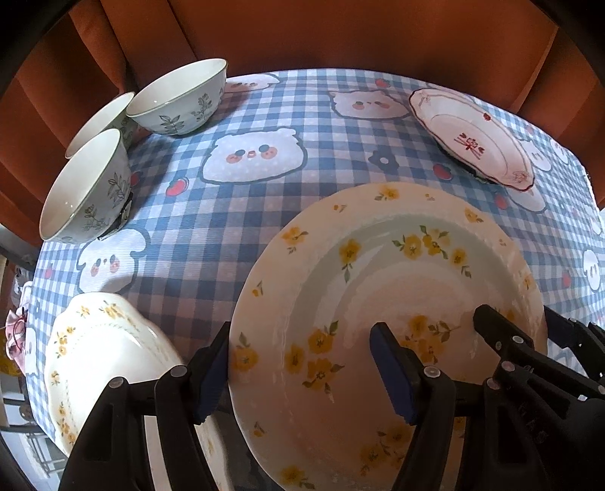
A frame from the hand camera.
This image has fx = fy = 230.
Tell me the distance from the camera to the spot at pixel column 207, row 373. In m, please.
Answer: Approximately 0.073 metres.
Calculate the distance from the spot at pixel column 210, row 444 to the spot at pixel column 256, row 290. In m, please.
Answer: Approximately 0.086 metres.
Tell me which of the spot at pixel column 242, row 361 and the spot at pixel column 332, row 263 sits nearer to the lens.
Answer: The spot at pixel column 242, row 361.
